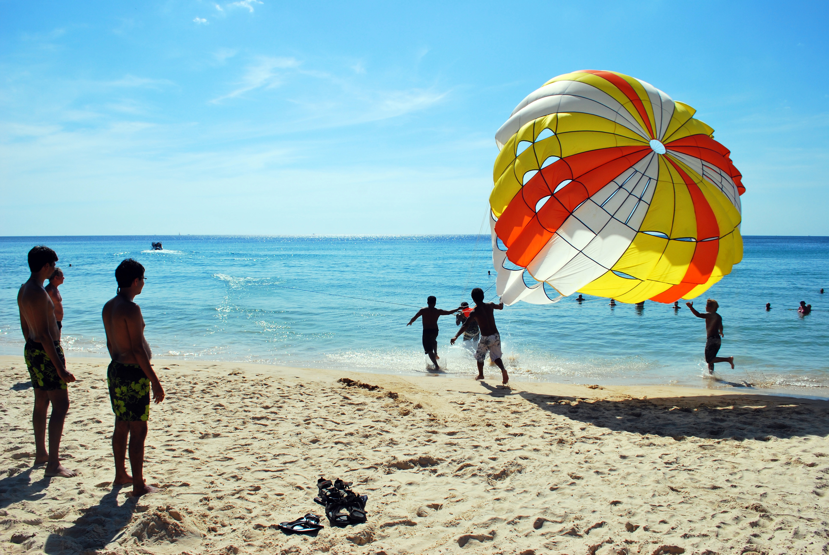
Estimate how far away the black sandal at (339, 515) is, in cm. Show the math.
Endpoints: (325, 513), (349, 513)
True size ≈ 16.9 cm
Size in pixels = 349 - 325 = 24 px
Focal length ≈ 490 px
Depth = focal length * true size / size in pixels = 490 * 16.9 / 24 = 345.0 cm
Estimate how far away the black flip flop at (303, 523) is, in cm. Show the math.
Endpoints: (282, 530), (319, 516)
True size ≈ 27.1 cm
Size in pixels = sqrt((319 - 282)^2 + (530 - 516)^2) = 40 px
Depth = focal length * true size / size in pixels = 490 * 27.1 / 40 = 332.0 cm
